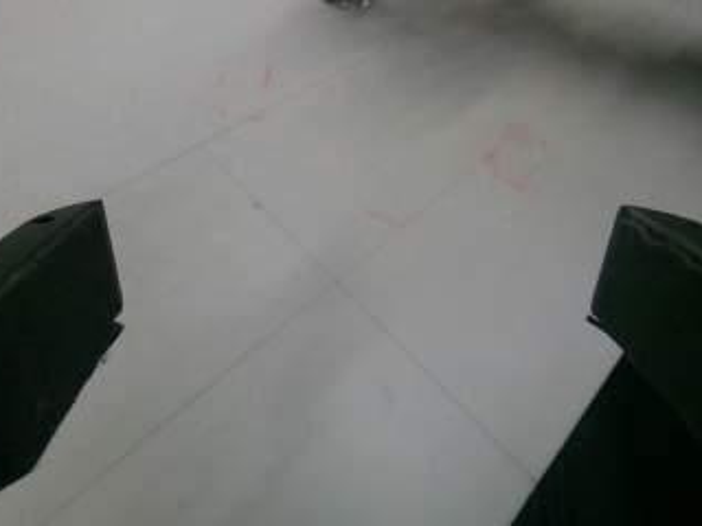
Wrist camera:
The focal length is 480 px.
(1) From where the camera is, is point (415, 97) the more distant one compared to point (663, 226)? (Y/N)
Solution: Y
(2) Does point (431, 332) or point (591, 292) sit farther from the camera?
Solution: Point (591, 292)
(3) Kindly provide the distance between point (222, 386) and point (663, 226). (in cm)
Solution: Approximately 14.2 cm
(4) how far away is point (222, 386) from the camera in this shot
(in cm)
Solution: Approximately 16.9 cm
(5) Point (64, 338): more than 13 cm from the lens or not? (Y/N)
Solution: N
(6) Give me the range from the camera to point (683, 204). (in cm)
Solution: Approximately 28.0 cm
